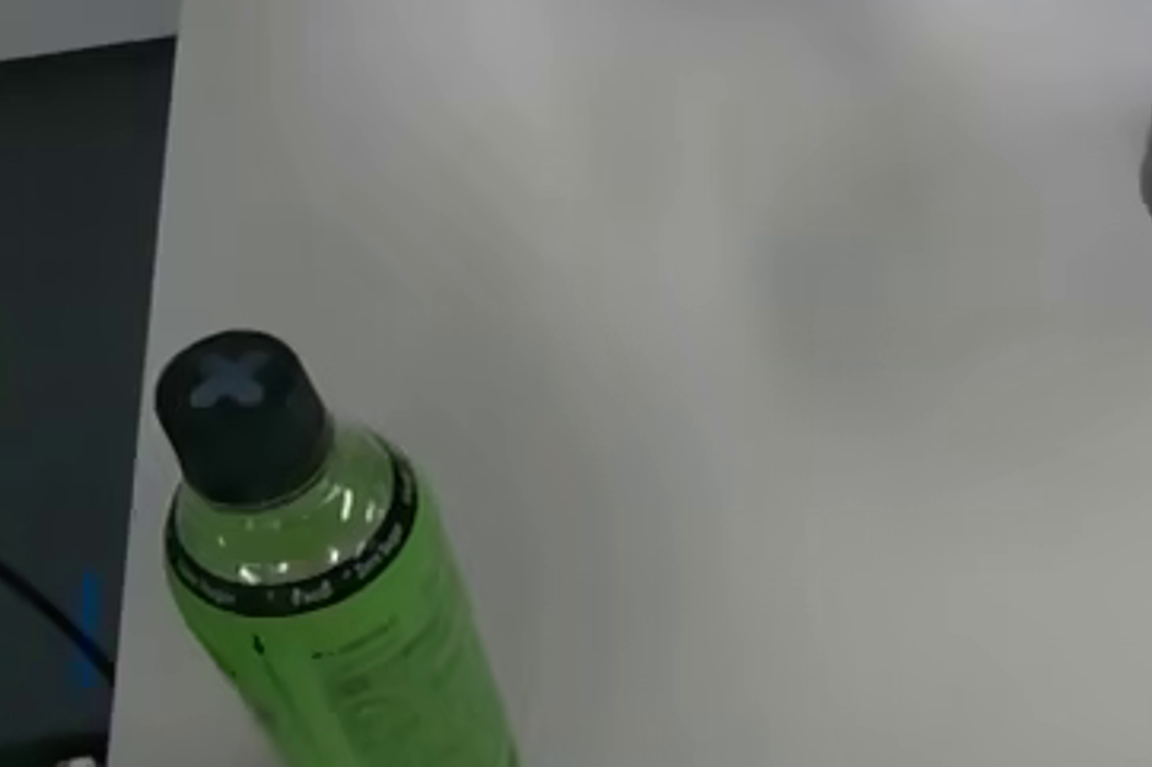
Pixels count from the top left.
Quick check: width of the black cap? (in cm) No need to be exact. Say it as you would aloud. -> three centimetres
